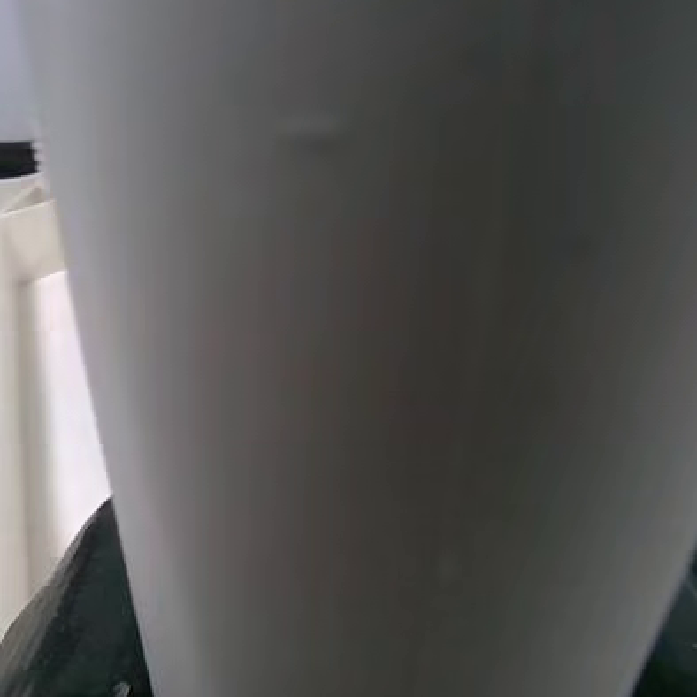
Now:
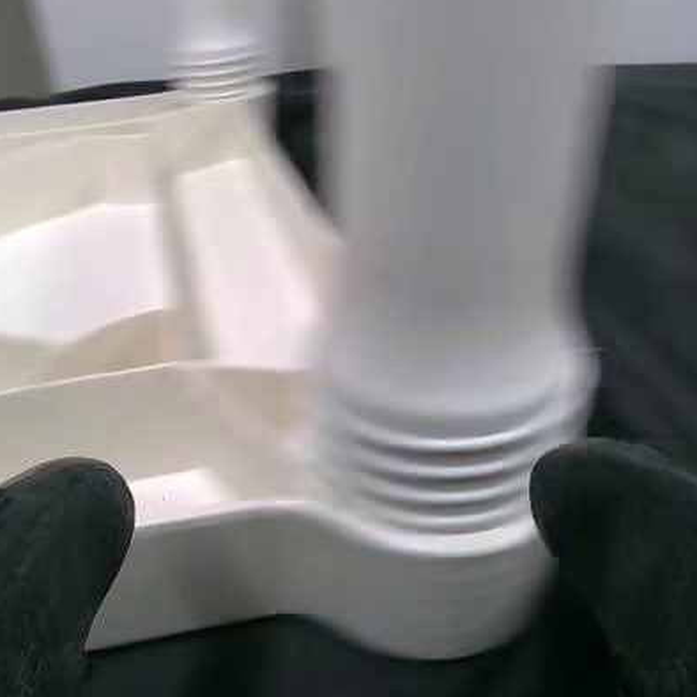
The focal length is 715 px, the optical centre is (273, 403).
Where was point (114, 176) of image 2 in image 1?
out of view
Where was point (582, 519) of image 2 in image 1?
on the gripper
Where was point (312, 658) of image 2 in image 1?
out of view
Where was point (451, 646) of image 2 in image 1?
out of view
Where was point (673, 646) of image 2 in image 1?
on the gripper
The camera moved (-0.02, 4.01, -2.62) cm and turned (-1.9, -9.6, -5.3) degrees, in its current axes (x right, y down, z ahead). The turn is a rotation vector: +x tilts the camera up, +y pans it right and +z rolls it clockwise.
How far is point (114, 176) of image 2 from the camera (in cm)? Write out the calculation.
Match in image 1: out of view, so can't triangulate
Depth: about 33.2 cm
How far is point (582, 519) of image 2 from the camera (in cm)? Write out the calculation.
Match in image 1: it moves with the camera, so can't triangulate
Depth: about 8.7 cm
